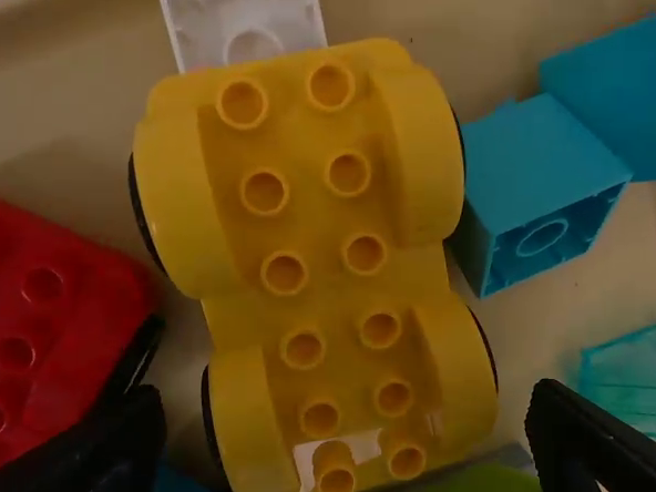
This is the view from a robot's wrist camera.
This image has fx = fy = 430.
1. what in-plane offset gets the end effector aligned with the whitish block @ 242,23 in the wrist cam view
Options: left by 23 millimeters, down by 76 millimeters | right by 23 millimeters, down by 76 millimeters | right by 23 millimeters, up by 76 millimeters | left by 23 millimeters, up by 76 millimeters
left by 23 millimeters, up by 76 millimeters
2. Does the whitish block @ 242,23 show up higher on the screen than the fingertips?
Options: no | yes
yes
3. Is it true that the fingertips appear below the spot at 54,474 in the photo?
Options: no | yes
no
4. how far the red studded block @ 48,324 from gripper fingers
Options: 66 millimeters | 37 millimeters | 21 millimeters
66 millimeters
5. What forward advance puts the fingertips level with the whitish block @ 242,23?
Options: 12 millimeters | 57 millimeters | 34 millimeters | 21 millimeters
34 millimeters
